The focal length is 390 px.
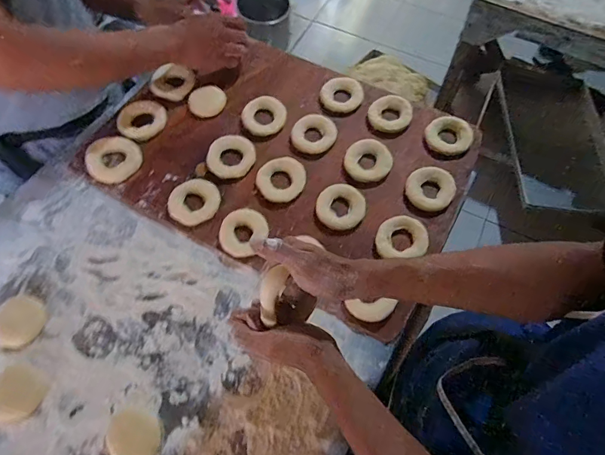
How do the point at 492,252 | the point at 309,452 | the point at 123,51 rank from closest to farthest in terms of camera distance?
the point at 492,252
the point at 309,452
the point at 123,51

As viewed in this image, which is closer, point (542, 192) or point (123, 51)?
point (123, 51)

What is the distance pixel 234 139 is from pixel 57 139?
0.33 metres

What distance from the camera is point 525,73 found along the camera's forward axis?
164.4 cm

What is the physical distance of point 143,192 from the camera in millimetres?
633

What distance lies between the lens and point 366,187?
639 mm

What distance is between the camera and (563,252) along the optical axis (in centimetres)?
38.6

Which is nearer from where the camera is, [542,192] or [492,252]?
[492,252]

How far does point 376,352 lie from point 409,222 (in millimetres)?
194

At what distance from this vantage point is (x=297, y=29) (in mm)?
2040

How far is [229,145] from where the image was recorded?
65.8 centimetres

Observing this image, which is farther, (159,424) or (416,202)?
(416,202)

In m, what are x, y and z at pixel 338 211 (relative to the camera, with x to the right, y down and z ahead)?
(0.055, -0.025, 0.611)

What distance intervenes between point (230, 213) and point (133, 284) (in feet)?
0.57

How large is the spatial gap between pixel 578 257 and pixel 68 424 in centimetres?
60.4

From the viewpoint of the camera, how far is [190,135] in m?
0.69

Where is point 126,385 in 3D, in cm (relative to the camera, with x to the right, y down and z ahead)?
(-22.7, 20.3, 50.8)

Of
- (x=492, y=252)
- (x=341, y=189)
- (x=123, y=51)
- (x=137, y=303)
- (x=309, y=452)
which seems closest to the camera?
(x=492, y=252)

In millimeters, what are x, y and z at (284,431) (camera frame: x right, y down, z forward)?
(-22, 249, 482)

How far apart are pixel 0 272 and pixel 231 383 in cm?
37.7

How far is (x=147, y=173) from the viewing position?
0.65 meters

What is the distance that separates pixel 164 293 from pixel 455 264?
39.4cm
